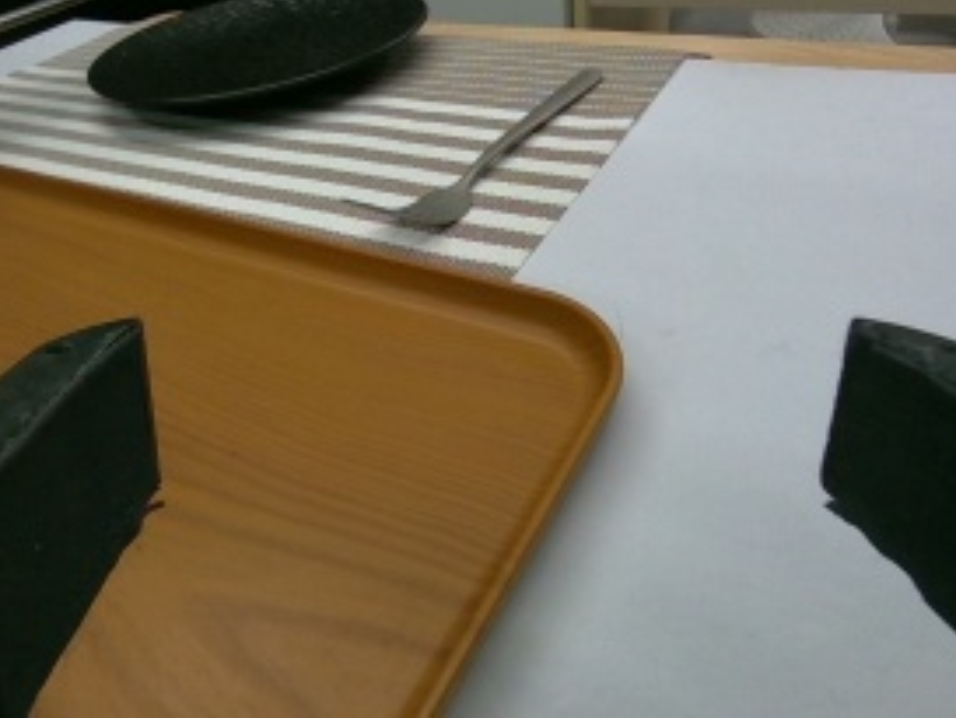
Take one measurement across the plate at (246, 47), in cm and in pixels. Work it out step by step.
Real size ~ 20.2 cm
Edges: (88, 80), (425, 13)
Size in the image = sqrt((425 - 88)**2 + (80 - 13)**2) = 344 px
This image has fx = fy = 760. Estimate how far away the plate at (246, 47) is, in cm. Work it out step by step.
Distance from the camera = focal length * real size / size in the image = 760 * 20.2 / 344 = 44.6 cm
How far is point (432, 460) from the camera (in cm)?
19.5
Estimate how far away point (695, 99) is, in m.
0.356
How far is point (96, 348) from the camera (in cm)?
8.3
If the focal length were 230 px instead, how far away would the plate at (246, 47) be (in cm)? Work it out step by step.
Distance from the camera = focal length * real size / size in the image = 230 * 20.2 / 344 = 13.5 cm
